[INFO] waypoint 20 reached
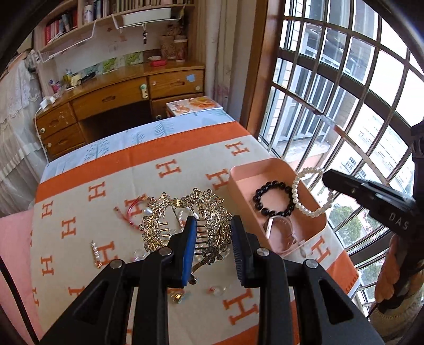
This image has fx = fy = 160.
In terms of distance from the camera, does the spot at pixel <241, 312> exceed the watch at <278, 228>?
no
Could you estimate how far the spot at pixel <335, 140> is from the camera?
The camera is 49.5 cm from the spot at pixel <335, 140>.
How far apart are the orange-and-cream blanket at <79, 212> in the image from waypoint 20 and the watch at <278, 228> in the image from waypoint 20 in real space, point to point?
Straight line: 39.8 cm.
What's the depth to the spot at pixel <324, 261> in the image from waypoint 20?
Its depth is about 22.0 cm.
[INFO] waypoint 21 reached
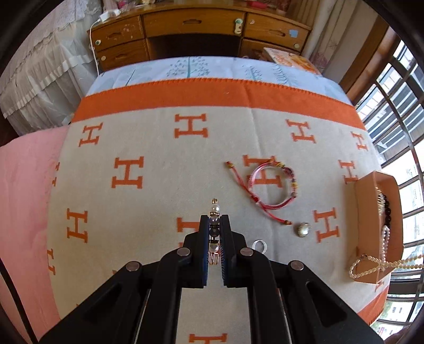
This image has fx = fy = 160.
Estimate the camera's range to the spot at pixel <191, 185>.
I'd estimate 19.1 cm.
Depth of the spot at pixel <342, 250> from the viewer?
Looks like 16.5 cm.
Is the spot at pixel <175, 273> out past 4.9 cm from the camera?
yes
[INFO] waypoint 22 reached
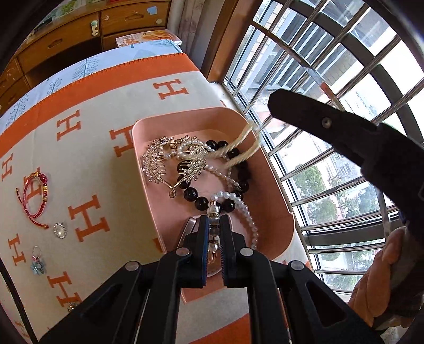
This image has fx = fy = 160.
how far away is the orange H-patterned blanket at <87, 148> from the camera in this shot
16.5 cm.
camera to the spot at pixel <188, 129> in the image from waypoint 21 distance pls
Looks like 21.7 cm.
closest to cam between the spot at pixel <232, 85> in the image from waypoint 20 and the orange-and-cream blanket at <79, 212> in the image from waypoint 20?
The orange-and-cream blanket at <79, 212> in the image from waypoint 20, by the look of it.
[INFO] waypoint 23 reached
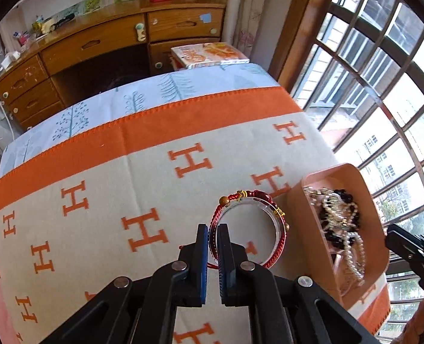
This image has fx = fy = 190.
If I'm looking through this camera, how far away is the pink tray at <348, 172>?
The camera is 22.8 cm from the pink tray at <348, 172>.
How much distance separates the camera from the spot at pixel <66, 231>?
It's 17.9 cm away.
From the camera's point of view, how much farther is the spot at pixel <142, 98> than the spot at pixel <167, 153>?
The spot at pixel <142, 98> is farther by 5.1 cm.
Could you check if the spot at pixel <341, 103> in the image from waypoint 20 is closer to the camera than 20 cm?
no
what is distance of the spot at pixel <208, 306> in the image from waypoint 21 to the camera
About 14.4 cm from the camera.
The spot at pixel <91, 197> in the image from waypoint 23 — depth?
20.6 cm from the camera.
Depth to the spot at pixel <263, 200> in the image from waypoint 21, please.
I'd say 18.8 cm.
